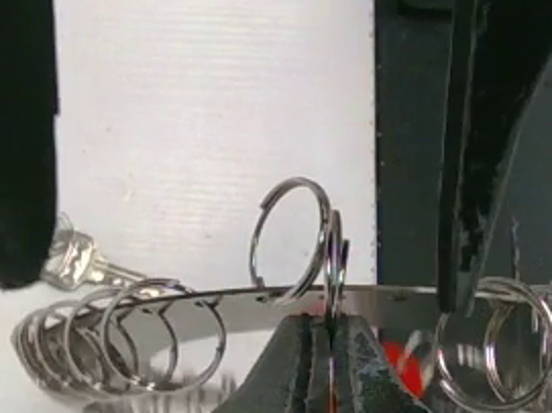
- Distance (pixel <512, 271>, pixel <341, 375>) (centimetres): 27
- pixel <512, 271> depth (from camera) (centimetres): 37
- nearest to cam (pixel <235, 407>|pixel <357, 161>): pixel <235, 407>
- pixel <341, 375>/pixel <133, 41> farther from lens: pixel <133, 41>
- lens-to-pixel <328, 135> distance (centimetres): 39
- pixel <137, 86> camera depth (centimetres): 39
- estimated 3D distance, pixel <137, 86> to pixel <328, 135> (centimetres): 9
